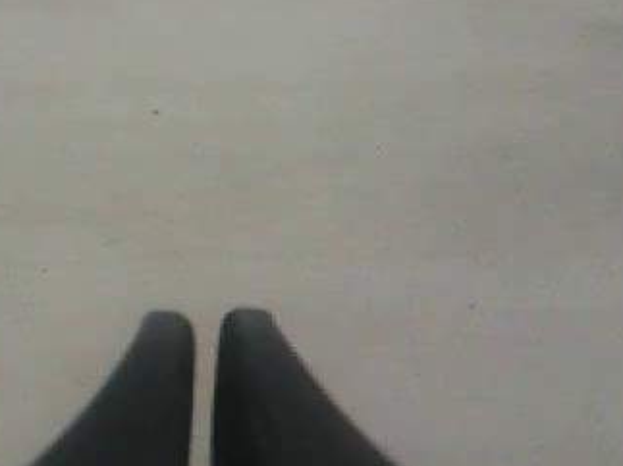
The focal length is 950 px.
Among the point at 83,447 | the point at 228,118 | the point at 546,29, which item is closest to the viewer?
the point at 83,447

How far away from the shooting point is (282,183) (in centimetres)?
44.8

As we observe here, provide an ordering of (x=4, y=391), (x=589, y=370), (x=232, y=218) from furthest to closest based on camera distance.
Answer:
(x=232, y=218)
(x=589, y=370)
(x=4, y=391)

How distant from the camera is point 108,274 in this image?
391mm

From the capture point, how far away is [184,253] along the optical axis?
0.404 m

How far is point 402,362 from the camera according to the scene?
14.30 inches

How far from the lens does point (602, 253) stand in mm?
423

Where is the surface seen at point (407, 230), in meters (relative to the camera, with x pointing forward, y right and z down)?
(0.426, 0.042, -0.002)

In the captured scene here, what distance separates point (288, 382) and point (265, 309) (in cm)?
28.5

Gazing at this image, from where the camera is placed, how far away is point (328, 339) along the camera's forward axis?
0.370 m

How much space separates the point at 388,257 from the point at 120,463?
0.336 metres

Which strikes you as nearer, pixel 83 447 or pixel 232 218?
pixel 83 447

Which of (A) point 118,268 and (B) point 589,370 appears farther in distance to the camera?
(A) point 118,268

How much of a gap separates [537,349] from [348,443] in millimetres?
300

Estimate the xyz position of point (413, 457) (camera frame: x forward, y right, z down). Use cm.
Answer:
(33.1, 3.3, 7.5)

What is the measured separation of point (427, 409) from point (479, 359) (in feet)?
0.111

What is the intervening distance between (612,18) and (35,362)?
16.74 inches

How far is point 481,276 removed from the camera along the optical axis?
405 millimetres

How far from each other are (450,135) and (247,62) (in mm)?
128

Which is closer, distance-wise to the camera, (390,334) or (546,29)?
(390,334)

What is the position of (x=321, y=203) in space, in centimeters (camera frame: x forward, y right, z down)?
(43.8, 0.4, -1.4)

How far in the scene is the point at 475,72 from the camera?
54.3 cm

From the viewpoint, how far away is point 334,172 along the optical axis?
458mm
